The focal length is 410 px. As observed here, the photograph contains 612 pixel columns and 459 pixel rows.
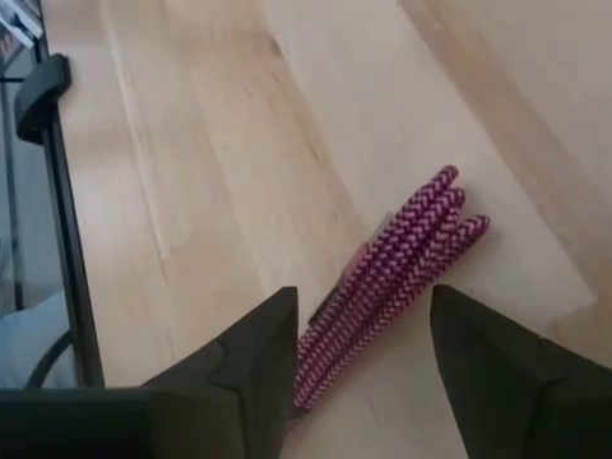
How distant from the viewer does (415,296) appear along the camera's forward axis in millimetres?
113

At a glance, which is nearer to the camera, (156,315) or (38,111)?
(156,315)

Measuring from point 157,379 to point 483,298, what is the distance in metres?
0.085

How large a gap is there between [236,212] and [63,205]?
139 millimetres

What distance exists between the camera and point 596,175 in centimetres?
9.9

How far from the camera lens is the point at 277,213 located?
0.155m

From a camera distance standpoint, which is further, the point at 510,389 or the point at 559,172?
the point at 559,172

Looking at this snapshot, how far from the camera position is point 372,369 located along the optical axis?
125mm

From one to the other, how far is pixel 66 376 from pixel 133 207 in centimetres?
8.8

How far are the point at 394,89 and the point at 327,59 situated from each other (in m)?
0.033

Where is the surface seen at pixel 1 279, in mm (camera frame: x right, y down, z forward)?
(-1498, 249, 2114)

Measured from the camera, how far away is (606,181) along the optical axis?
0.322 ft

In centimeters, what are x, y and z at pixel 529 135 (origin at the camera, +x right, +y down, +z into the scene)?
(6.1, -2.6, 11.0)

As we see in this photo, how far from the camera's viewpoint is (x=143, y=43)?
22.4 centimetres

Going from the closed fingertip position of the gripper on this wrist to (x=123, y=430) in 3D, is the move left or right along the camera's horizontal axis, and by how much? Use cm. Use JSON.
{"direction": "left", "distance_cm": 3.2}

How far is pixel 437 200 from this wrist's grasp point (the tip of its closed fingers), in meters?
0.033

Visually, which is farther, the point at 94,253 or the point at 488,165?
the point at 94,253

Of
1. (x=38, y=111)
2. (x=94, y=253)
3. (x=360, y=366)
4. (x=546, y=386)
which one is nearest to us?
(x=546, y=386)

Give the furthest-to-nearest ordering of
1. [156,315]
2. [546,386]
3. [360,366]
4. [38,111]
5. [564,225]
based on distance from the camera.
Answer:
[38,111], [156,315], [360,366], [564,225], [546,386]

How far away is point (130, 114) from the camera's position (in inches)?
8.70

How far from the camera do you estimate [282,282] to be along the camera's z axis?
149mm

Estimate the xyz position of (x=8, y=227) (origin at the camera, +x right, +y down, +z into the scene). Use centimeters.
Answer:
(-149.6, -1.0, 215.8)

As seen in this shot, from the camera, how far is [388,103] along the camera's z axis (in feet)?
0.446

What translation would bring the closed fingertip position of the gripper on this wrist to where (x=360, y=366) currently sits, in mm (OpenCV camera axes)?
(0, 23, 18)

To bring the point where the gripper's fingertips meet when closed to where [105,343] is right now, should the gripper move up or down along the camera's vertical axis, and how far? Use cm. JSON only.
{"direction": "down", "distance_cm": 3.5}

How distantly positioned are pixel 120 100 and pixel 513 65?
0.646 feet
